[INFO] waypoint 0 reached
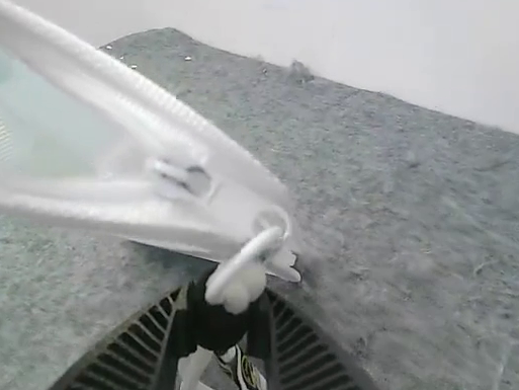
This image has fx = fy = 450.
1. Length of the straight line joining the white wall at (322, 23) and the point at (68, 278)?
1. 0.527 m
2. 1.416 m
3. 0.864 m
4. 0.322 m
4.
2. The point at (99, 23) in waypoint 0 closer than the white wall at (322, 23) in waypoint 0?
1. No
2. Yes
1.
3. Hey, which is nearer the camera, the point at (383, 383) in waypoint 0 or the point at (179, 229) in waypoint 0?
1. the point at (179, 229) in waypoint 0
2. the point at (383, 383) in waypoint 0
1.
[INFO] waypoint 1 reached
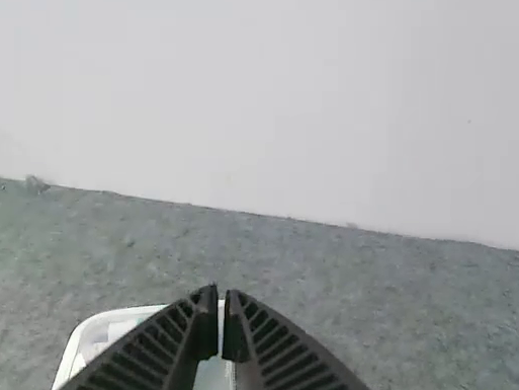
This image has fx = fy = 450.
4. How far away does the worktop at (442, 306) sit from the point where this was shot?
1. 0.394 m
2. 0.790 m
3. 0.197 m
1.
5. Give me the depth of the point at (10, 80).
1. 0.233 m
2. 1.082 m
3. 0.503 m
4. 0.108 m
3.
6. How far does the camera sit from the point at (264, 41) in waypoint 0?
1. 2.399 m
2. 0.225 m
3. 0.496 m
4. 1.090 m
3.
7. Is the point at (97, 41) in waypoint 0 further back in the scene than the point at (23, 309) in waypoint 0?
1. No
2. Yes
2.
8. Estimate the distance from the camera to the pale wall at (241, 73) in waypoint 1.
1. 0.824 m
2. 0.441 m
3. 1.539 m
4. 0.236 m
2.
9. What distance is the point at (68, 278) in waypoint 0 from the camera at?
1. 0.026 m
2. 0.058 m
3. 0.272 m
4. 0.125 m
3.
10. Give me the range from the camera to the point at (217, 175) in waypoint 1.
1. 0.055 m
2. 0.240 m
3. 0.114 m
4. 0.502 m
4.
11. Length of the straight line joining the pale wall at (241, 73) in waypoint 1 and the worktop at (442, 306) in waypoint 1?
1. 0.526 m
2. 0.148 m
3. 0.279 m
3.
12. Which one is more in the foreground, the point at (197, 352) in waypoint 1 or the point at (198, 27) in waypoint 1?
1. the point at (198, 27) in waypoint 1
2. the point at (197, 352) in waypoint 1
2.
